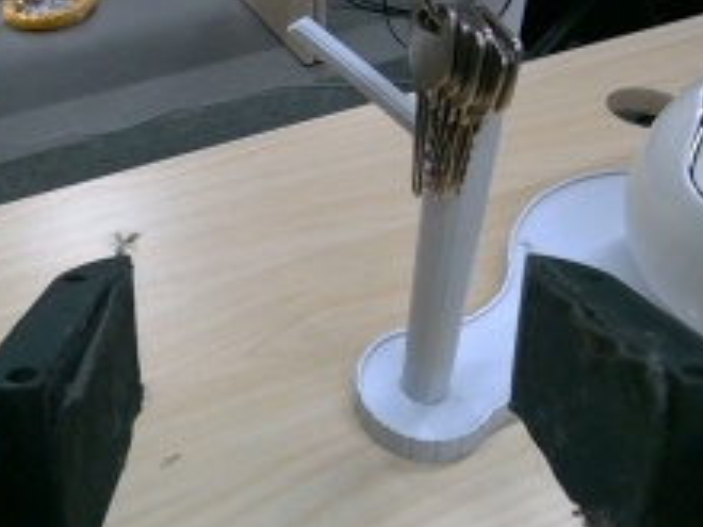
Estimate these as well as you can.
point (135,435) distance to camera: 28 cm
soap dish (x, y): Not in the image
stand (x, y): (442,257)
